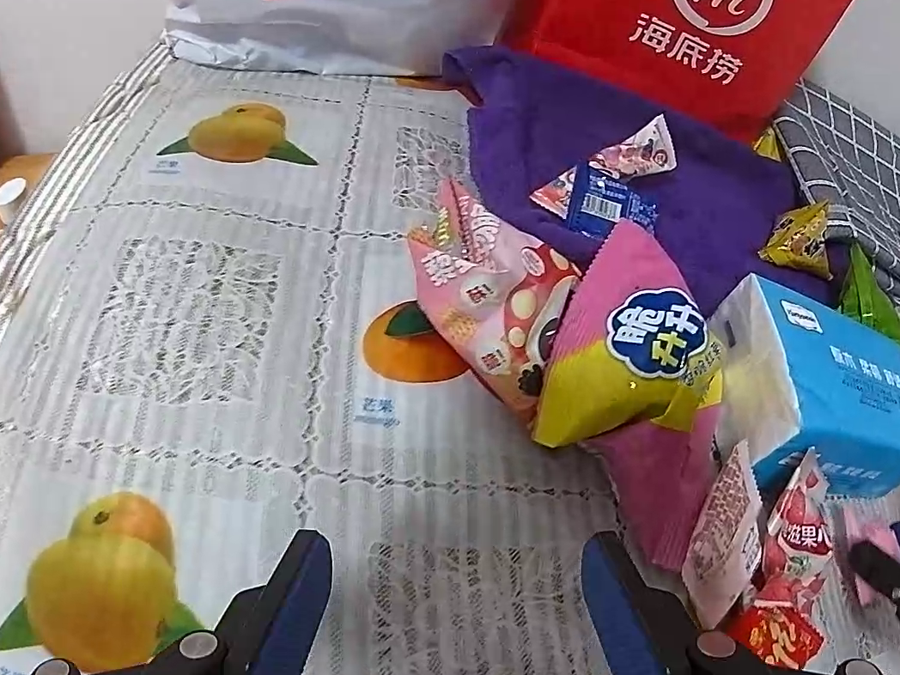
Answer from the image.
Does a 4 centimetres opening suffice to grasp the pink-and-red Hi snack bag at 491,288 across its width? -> Nope
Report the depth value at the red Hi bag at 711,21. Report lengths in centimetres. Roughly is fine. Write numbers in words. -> Twenty-eight centimetres
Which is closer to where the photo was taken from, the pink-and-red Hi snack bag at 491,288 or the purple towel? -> The pink-and-red Hi snack bag
